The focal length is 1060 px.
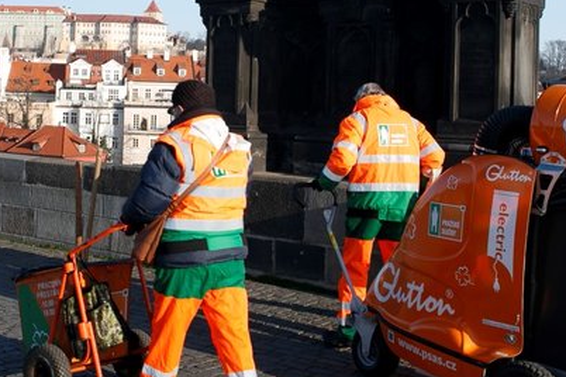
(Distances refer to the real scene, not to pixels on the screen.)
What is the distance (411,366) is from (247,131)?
5.00m

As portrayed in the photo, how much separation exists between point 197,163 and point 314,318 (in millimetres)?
2812

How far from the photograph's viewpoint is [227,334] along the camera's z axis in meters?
4.98

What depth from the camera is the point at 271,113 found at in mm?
10728

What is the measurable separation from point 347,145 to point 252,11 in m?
4.44

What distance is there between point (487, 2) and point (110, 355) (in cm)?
467

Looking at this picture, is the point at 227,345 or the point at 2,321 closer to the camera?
the point at 227,345

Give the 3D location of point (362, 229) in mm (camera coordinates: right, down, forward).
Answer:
(484, 249, 6628)

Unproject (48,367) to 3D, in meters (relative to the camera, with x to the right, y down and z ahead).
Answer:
(-1.17, 0.90, 5.33)

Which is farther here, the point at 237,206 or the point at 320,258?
the point at 320,258

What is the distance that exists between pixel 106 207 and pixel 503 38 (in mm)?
3971

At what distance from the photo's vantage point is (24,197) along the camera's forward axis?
10.8 meters

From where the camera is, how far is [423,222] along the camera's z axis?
5496 mm

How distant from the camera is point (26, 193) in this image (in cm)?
1076

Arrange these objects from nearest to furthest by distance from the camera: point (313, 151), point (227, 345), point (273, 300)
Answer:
point (227, 345) < point (273, 300) < point (313, 151)

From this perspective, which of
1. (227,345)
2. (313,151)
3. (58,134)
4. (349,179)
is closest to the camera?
(227,345)

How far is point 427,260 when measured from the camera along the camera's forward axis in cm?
546

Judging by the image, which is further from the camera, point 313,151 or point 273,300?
point 313,151

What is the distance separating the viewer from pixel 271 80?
10.7 meters

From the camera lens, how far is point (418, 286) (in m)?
5.53

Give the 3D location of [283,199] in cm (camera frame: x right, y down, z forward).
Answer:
(0, 8, 870)

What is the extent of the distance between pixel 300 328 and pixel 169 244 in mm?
2415

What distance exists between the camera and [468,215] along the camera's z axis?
5.26 metres
